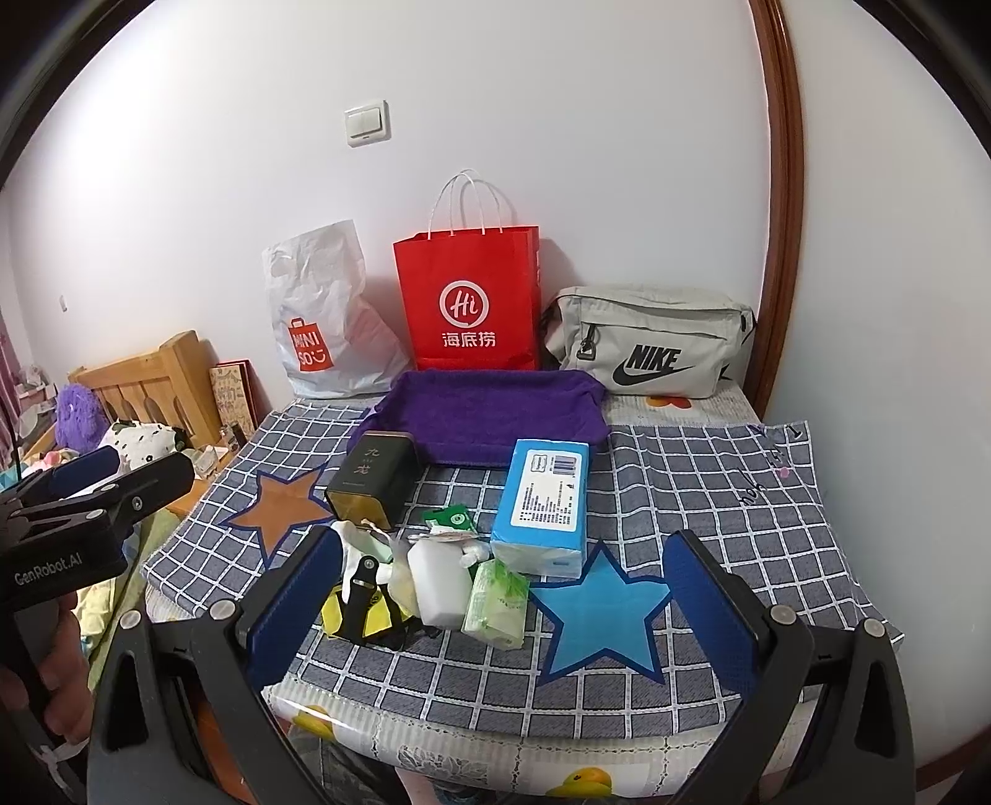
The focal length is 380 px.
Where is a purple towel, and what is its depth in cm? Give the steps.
Position in the image: (462, 417)
Edge pixels: (367, 417), (603, 419)
Apparent span = √((603 − 367)² + (419 − 417)²) = 236 px
Actual span ≈ 35.6 cm
Depth = focal length × actual span / apparent span = 380 × 35.6 / 236 = 57.3 cm
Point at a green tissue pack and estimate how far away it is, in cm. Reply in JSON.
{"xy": [497, 605], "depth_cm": 29.9}
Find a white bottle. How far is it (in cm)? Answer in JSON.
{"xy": [441, 583], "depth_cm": 31.9}
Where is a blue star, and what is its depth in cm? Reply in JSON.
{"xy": [604, 613], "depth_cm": 32.6}
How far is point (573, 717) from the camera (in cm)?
24.1
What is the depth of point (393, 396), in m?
0.62
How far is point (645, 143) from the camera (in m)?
0.52
